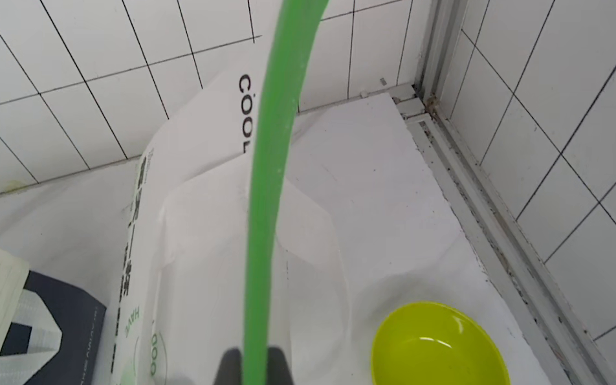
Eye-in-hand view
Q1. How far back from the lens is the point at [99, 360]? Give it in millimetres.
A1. Estimated at 466 millimetres.

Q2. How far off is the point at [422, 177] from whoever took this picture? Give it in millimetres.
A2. About 574 millimetres from the camera.

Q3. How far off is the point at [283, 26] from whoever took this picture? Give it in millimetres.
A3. 77 millimetres from the camera.

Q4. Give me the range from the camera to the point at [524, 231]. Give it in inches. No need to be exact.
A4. 23 inches or so.

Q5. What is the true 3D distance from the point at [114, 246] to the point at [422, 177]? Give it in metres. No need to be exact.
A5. About 0.40 metres apart.

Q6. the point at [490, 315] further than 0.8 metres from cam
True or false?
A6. False

